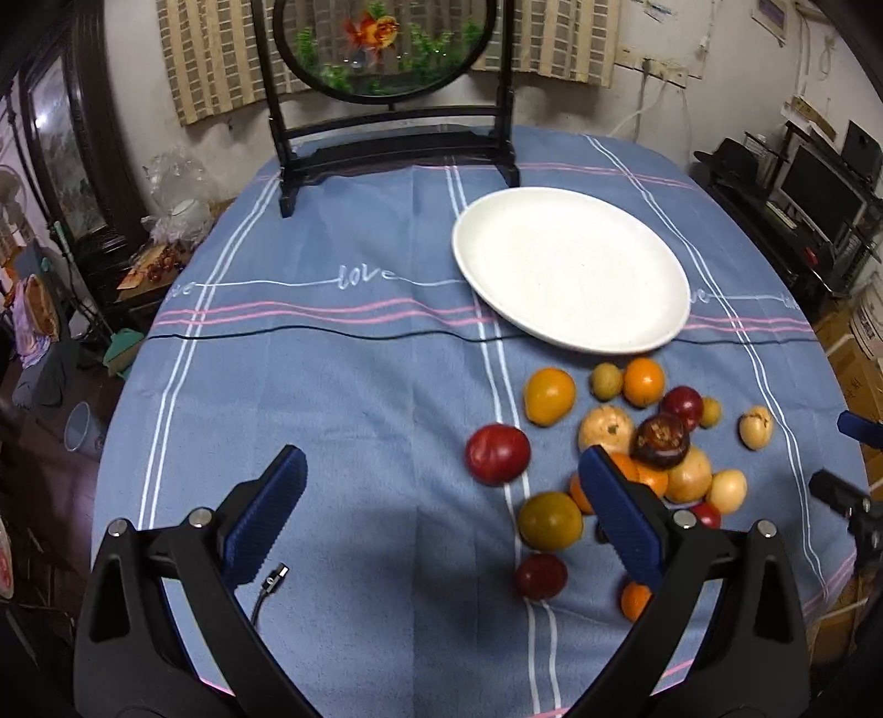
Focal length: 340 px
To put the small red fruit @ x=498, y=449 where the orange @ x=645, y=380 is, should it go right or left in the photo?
right
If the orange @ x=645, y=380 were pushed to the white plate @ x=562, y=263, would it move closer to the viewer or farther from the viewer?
farther
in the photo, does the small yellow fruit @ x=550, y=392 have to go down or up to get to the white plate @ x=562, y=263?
up
